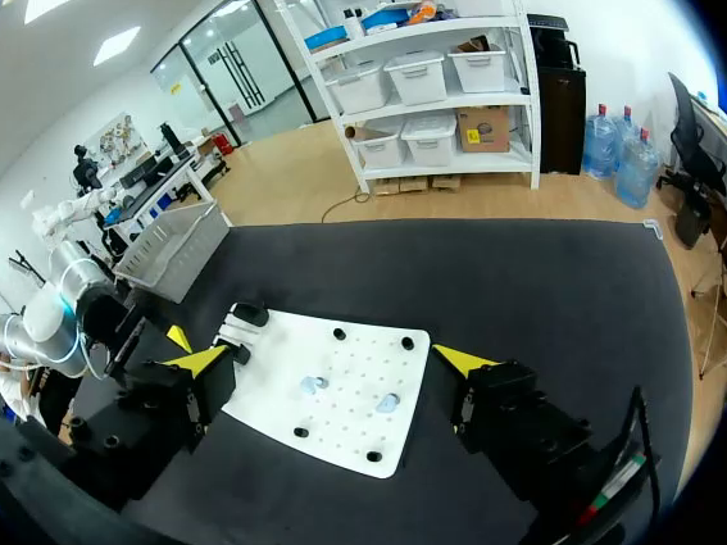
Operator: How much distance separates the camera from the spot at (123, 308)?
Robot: 0.264 m.
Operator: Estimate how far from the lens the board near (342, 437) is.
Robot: 0.230 m.
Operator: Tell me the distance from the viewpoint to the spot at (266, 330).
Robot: 0.344 m.
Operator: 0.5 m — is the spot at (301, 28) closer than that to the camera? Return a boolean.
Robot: False
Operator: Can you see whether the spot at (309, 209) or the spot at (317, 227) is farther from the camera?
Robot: The spot at (309, 209).
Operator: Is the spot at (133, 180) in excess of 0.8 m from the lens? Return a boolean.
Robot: True
